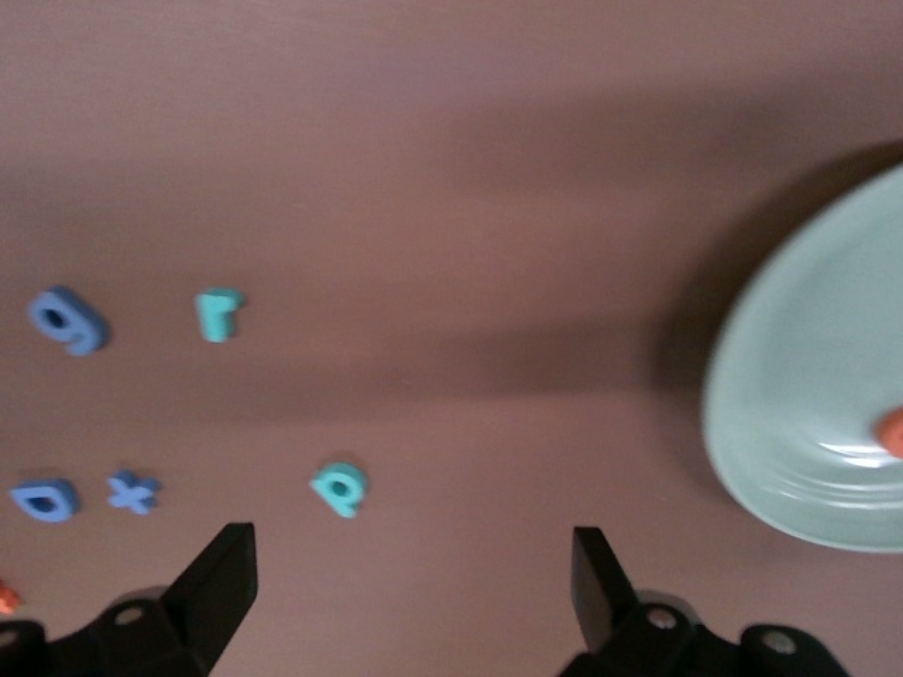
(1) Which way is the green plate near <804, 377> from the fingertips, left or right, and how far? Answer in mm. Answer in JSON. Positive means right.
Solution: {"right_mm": 171}
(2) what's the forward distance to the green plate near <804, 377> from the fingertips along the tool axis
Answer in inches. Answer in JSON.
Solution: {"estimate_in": 3.4}
